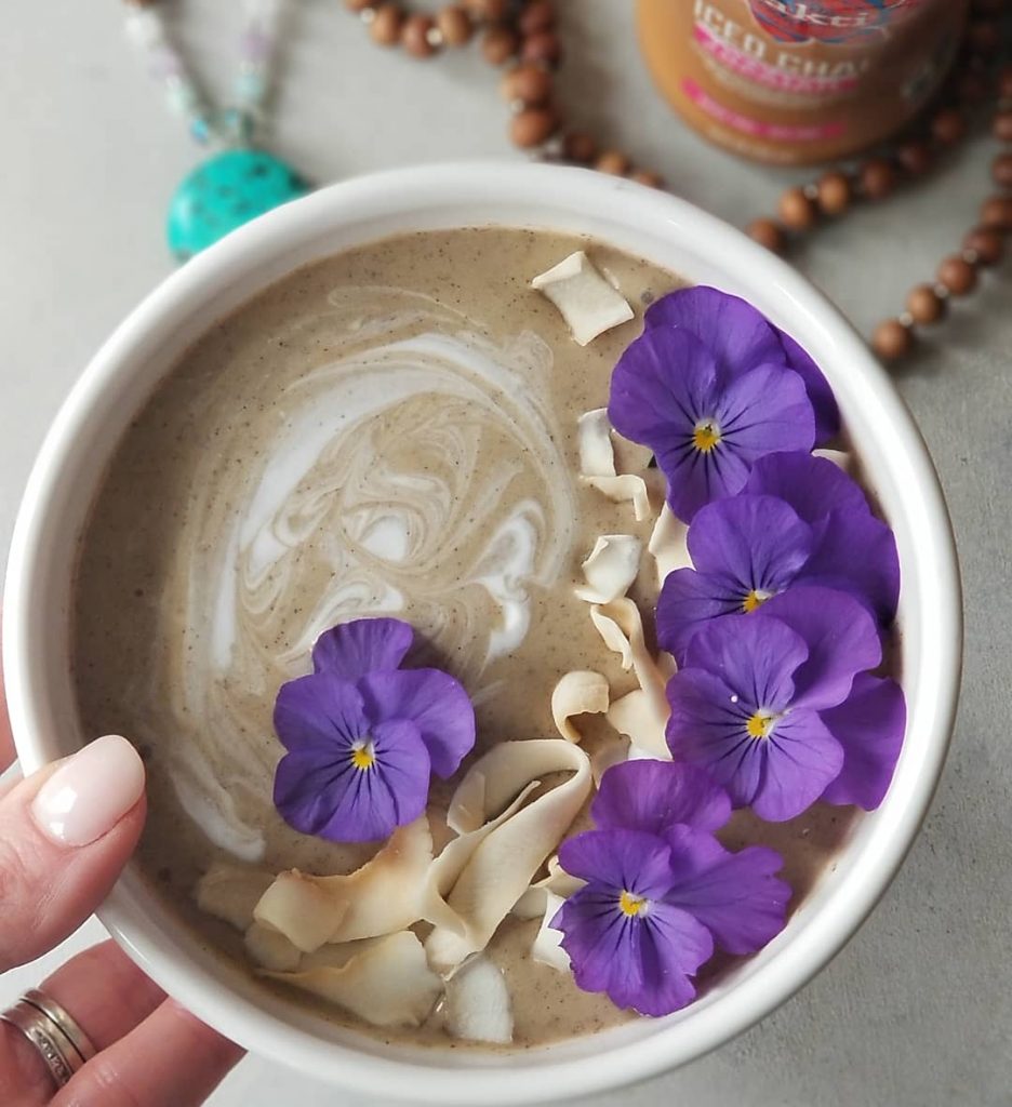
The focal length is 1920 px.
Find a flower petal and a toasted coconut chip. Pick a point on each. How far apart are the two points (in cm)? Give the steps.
Flower petal: at (355, 789), depth ≈ 27.2 cm
Toasted coconut chip: at (511, 840), depth ≈ 26.9 cm
Gap in the image plane ≈ 2.3 cm
Depth gap = 27.2 - 26.9 = 0.3 cm
Distance = sqrt(gap in the image plane^2 + depth gap^2) = sqrt(2.3^2 + 0.3^2) = 2.3 cm
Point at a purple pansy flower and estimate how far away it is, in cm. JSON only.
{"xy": [662, 887], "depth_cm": 26.2}
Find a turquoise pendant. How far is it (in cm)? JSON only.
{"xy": [227, 197], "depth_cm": 33.4}
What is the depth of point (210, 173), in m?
0.337
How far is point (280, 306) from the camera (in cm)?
27.9
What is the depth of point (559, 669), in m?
0.276
